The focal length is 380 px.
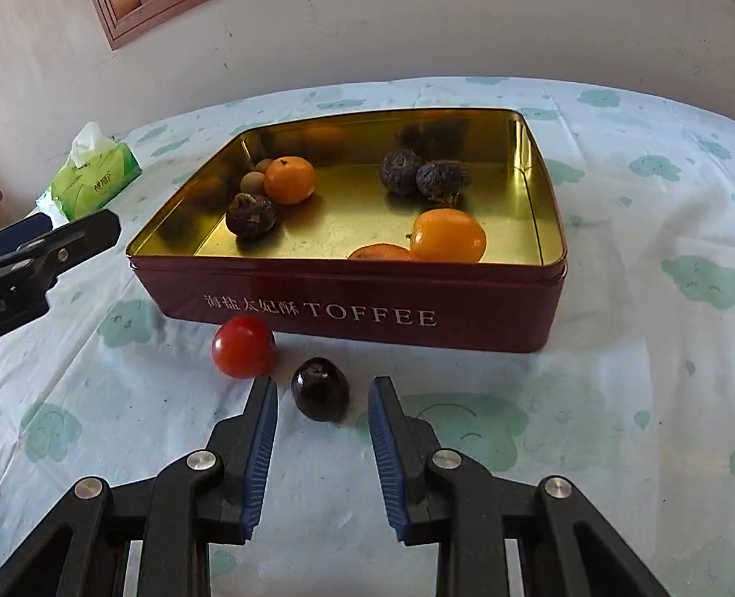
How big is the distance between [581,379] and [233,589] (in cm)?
17.2

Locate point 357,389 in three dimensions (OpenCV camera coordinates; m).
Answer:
(-0.004, 0.042, 0.171)

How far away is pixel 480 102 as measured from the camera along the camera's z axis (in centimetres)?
39.6

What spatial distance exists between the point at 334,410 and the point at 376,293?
5.2 centimetres

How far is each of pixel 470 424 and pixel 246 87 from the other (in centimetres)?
79.3

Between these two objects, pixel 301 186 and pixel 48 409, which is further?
pixel 301 186

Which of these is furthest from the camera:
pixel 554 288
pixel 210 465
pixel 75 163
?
pixel 75 163

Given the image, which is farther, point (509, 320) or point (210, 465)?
point (509, 320)

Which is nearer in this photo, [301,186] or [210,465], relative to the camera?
[210,465]

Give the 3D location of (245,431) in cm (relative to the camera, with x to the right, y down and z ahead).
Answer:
(-3.0, 3.4, 8.8)

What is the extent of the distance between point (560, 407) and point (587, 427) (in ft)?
0.053

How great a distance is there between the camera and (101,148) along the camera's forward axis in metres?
0.381

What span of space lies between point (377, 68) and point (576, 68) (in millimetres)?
355

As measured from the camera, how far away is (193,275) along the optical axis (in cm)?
18.3

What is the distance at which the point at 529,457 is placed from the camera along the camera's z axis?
0.442 feet

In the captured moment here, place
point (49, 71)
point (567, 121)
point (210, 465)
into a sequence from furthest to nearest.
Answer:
point (49, 71)
point (567, 121)
point (210, 465)

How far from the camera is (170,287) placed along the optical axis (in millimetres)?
198

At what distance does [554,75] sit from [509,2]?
0.140 metres

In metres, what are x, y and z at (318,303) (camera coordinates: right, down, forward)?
(-0.023, 0.002, 0.175)

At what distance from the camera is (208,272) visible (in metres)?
0.178

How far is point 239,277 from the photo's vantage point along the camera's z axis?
17.5 cm

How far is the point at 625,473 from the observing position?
0.118 m

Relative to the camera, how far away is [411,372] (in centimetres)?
17.3
